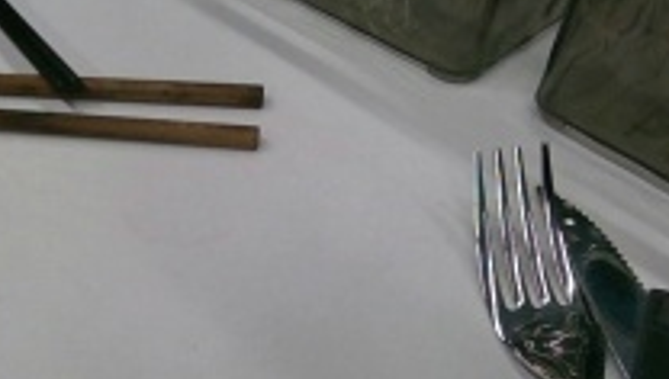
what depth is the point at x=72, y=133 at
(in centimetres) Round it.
22 cm
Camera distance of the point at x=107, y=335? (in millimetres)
164 mm
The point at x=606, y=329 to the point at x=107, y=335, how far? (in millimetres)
118 mm
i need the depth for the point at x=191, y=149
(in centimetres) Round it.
21 cm
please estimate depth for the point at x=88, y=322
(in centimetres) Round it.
17 cm
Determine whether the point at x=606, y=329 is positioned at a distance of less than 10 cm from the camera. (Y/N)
N
